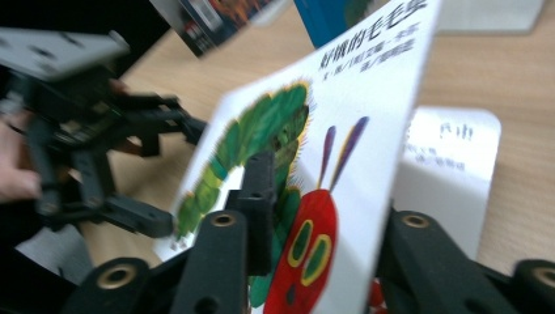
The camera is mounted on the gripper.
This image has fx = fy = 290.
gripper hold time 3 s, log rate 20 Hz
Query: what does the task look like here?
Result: Grippers are picking up or moving a children's picture book at a table.
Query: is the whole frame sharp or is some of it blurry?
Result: partly blurry, especially the background and left side
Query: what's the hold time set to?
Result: 3 s
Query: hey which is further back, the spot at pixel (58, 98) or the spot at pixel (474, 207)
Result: spot at pixel (58, 98)
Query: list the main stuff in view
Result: caterpillar picture book, black grippers, part of a hand, white card with writing, other books, wooden table
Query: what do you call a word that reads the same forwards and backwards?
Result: a palindrome
